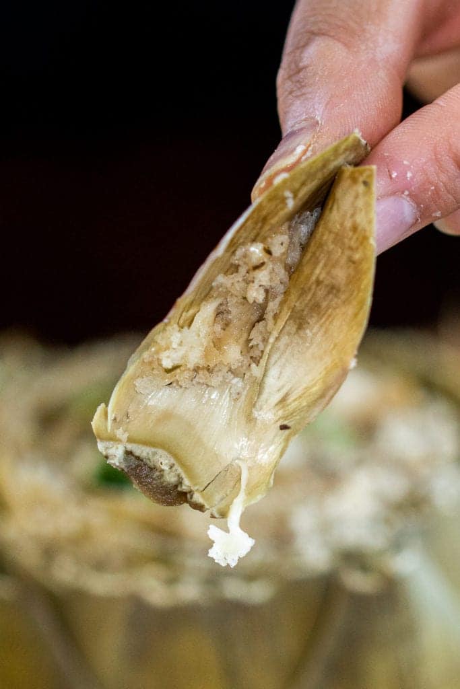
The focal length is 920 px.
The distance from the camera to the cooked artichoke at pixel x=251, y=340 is 131 mm.
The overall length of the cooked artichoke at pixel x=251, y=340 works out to 58 mm.
